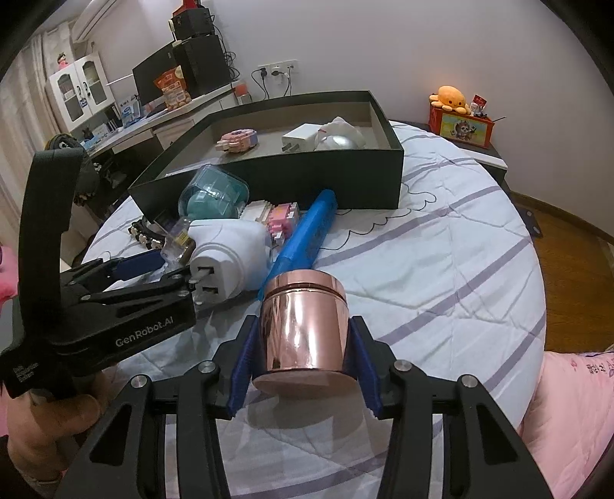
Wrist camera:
Would you say the surface at (142, 264) or the surface at (367, 275) is farther from the camera? Answer in a sentence. Answer: Between the surface at (142, 264) and the surface at (367, 275), the one lying at greater depth is the surface at (142, 264).
What's the camera's distance to the surface at (366, 182)? No need to be exact. Tell me briefly. Answer: The surface at (366, 182) is at a depth of 173 millimeters.
Find the distance between the surface at (285, 375) and the camera. No need to be exact. Answer in a sentence. Answer: The range from the camera to the surface at (285, 375) is 85 millimeters.
distance from camera to the surface at (153, 155)? No need to be exact. Answer in a sentence. Answer: The photo places the surface at (153, 155) at a depth of 1844 millimeters.
